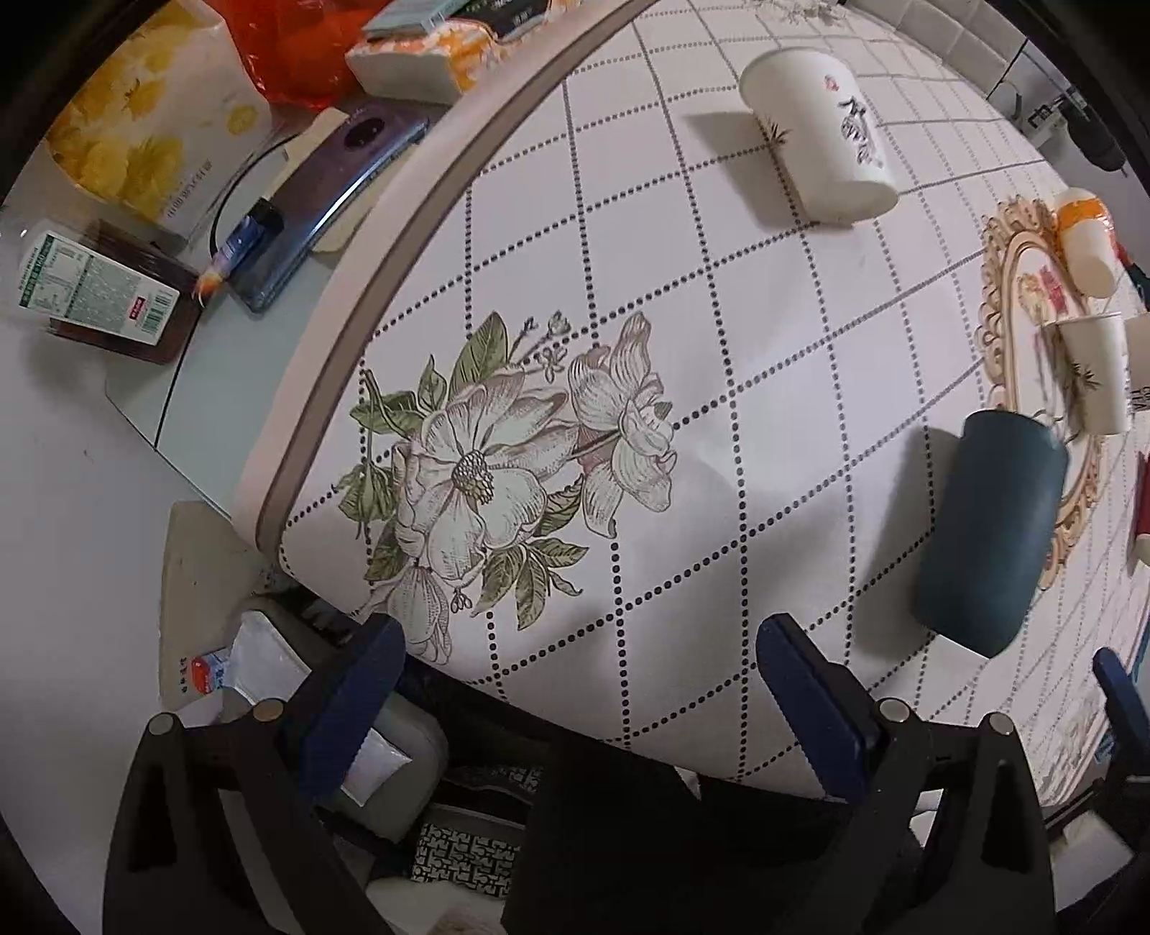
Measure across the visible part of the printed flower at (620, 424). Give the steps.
Physical size ≈ 3.6 cm
Endpoints: (581, 429), (665, 420)
Apparent size = √((665 − 581)² + (429 − 420)²) = 84 px
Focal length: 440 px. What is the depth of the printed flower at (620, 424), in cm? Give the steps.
Depth = focal length × physical size ÷ apparent size = 440 × 3.6 ÷ 84 = 18.9 cm
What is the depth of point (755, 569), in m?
0.179
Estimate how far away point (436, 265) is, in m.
0.189
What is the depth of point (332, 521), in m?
0.189
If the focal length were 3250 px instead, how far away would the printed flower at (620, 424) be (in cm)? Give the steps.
Depth = focal length × physical size ÷ apparent size = 3250 × 3.6 ÷ 84 = 139.3 cm
